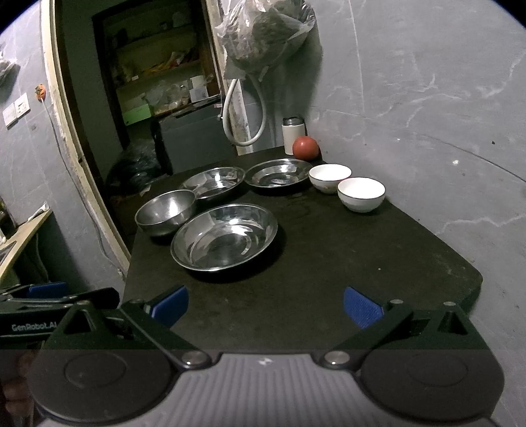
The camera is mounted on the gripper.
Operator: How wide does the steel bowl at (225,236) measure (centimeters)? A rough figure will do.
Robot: Probably around 16 centimeters.
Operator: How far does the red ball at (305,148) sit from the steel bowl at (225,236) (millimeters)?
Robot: I'd say 344 millimeters.
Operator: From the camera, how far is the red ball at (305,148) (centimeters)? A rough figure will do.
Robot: 59 centimeters or so.
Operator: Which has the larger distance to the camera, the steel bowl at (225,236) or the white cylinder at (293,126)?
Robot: The white cylinder is the more distant one.
